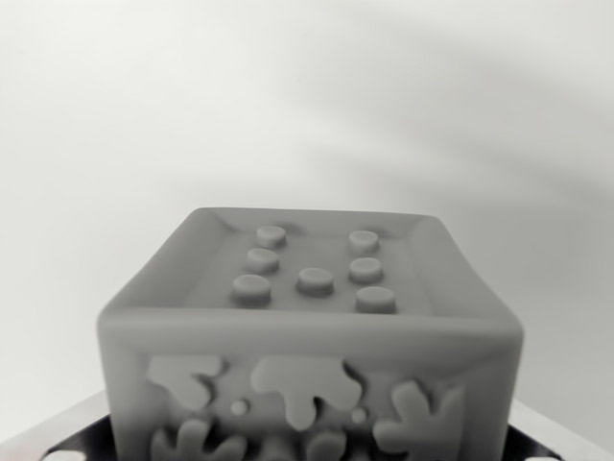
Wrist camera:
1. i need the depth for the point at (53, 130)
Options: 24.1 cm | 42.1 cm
24.1 cm
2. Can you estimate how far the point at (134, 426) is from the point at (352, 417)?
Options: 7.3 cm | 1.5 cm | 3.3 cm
3.3 cm
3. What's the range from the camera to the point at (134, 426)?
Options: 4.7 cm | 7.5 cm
7.5 cm
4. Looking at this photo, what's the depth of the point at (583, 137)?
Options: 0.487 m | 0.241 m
0.241 m
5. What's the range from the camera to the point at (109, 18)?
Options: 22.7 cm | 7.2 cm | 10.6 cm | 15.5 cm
22.7 cm
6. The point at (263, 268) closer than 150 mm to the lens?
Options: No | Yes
Yes
